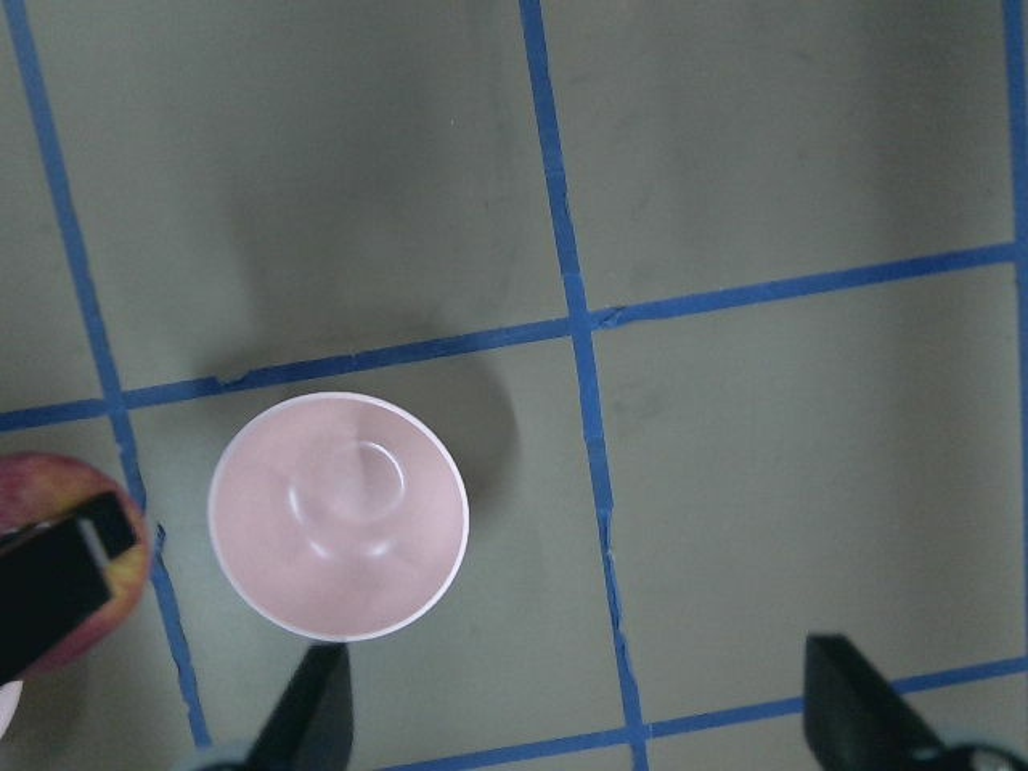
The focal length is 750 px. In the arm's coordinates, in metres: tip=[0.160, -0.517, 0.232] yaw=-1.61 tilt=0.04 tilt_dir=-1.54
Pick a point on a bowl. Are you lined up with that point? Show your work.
Bowl: at (339, 518)
Spot straight below the gripper: (526, 450)
Error right in the image ≈ -0.102 m
Error up in the image ≈ -0.035 m
Image right, in the arm's axes = (cos(yaw), sin(yaw)) = (cos(-1.61), sin(-1.61)) = (-0.039, -0.999)
Image up, in the arm's axes = (-sin(yaw), cos(yaw)) = (0.999, -0.039)
Move = error right × image right + error up × image up = -0.102 × (-0.039, -0.999) + (-0.035) × (0.999, -0.039) = (-0.031, 0.103) m
Goal = tip + move = (0.160, -0.517) + (-0.031, 0.103) = (0.129, -0.414) m
Distance to move = √((-0.031)² + 0.103²) = 0.108 m
Lined up (within 0.02 m)? 0.108 ≥ 0.02, so no
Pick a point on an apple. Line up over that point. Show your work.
Apple: at (65, 484)
Spot straight below the gripper: (526, 450)
Error right in the image ≈ -0.169 m
Error up in the image ≈ 0.016 m, ignoring height (the point only appears below the landing spot because of the viewpoint)
Image right, in the arm's axes = (cos(yaw), sin(yaw)) = (cos(-1.61), sin(-1.61)) = (-0.039, -0.999)
Image up, in the arm's axes = (-sin(yaw), cos(yaw)) = (0.999, -0.039)
Move = error right × image right + error up × image up = -0.169 × (-0.039, -0.999) + 0.016 × (0.999, -0.039) = (0.023, 0.168) m
Goal = tip + move = (0.160, -0.517) + (0.023, 0.168) = (0.183, -0.349) m
Distance to move = √(0.023² + 0.168²) = 0.170 m
Lined up to begin with (within 0.02 m)? 0.170 ≥ 0.02, so no
